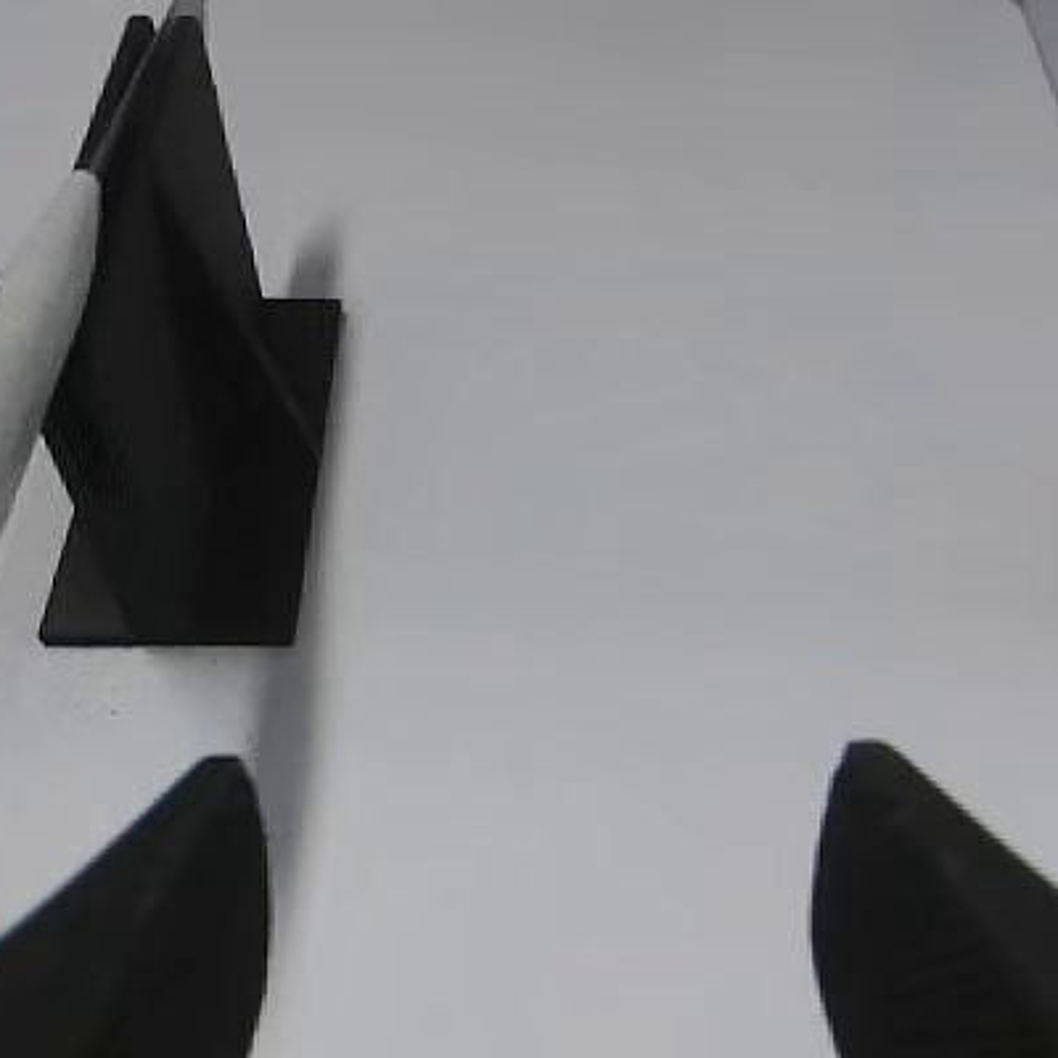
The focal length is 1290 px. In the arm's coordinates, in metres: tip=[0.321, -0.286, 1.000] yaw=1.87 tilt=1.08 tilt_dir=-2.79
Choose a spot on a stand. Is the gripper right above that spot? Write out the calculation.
Stand: at (199, 398)
Spot straight below the gripper: below the image
Error right in the image ≈ -0.117 m
Error up in the image ≈ 0.233 m
Image right, in the arm's axes = (cos(yaw), sin(yaw)) = (cos(1.87), sin(1.87)) = (-0.295, 0.956)
Image up, in the arm's axes = (-sin(yaw), cos(yaw)) = (-0.956, -0.295)
Move = error right × image right + error up × image up = -0.117 × (-0.295, 0.956) + 0.233 × (-0.956, -0.295) = (-0.188, -0.181) m
Target = tip + move = (0.321, -0.286) + (-0.188, -0.181) = (0.133, -0.467) m
Distance to move = √((-0.188)² + (-0.181)²) = 0.261 m
Lined up (within 0.02 m)? 0.261 ≥ 0.02, so no
